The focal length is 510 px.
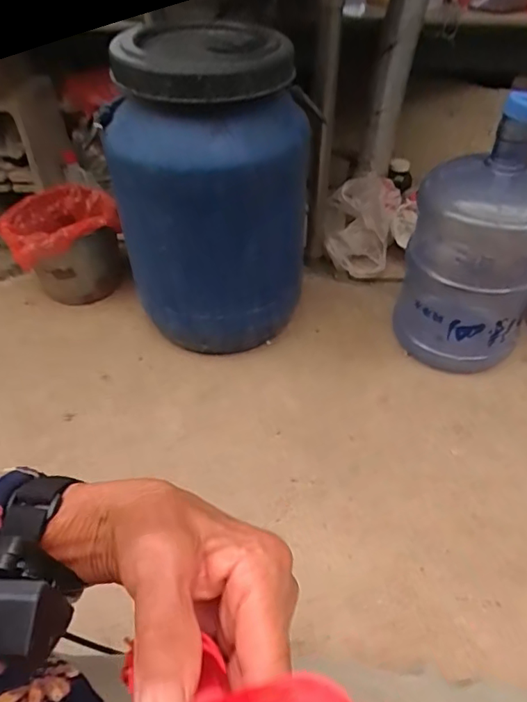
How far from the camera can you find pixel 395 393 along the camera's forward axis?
978 mm

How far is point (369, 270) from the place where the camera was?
4.021ft

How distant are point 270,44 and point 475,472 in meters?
0.747

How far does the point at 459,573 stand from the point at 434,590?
45mm

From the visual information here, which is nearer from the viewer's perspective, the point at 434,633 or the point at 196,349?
the point at 434,633

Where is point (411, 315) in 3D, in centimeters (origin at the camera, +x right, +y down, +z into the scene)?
(28.9, -7.0, 98.9)

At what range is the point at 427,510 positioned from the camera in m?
0.789

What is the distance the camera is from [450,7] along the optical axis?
108.3 centimetres

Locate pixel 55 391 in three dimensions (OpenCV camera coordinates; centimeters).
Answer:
(-45.3, 8.8, 109.9)

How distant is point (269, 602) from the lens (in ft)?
0.628

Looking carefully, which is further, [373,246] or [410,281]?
[373,246]

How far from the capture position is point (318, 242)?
4.235 feet

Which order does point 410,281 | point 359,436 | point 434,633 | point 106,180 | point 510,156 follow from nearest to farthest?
point 434,633, point 510,156, point 359,436, point 410,281, point 106,180

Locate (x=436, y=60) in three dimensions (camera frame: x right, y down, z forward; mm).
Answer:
(377, -634, 1104)

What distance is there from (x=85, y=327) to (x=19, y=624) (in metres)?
0.958

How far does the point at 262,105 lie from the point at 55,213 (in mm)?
828

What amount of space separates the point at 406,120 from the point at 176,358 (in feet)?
2.583

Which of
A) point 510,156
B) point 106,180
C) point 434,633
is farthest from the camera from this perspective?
point 106,180

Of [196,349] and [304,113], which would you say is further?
[196,349]

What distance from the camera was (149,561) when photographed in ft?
0.628

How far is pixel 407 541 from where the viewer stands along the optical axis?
0.760 meters

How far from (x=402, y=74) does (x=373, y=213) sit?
298mm

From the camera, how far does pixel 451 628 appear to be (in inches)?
27.03
